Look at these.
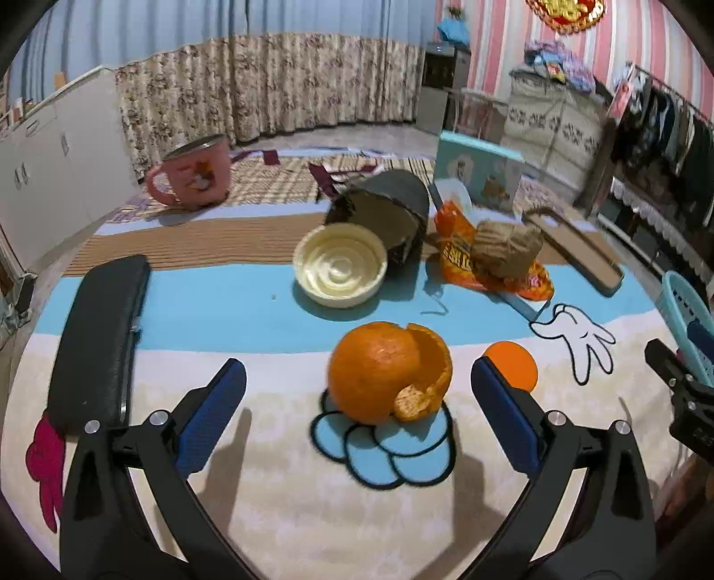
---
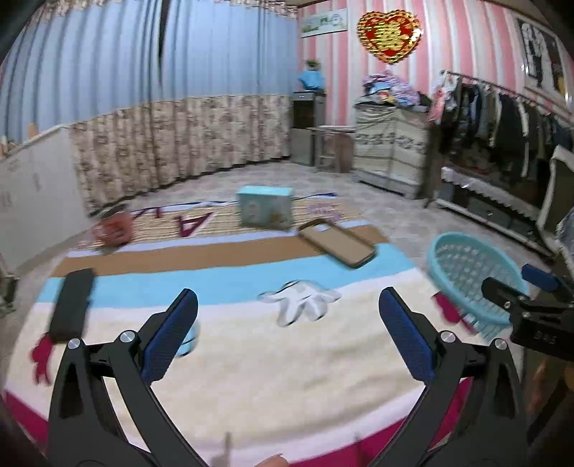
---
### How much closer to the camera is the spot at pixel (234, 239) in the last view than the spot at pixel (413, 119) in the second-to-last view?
220.3 cm

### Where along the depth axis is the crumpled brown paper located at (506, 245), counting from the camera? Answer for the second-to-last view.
roughly 17.5 cm

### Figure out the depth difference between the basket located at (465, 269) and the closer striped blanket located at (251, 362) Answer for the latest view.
roughly 19.3 cm

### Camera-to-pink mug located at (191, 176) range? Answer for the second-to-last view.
roughly 22.7 cm

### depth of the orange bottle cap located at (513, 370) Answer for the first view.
roughly 13.5 cm

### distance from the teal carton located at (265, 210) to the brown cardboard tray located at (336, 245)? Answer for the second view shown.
roughly 15.5 cm

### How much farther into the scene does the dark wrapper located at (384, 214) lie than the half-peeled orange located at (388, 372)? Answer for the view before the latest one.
roughly 7.4 cm

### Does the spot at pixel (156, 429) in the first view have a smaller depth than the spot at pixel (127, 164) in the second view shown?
yes

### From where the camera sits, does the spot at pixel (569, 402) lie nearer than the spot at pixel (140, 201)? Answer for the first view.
yes

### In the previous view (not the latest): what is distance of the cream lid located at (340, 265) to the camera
roughly 18.9 cm

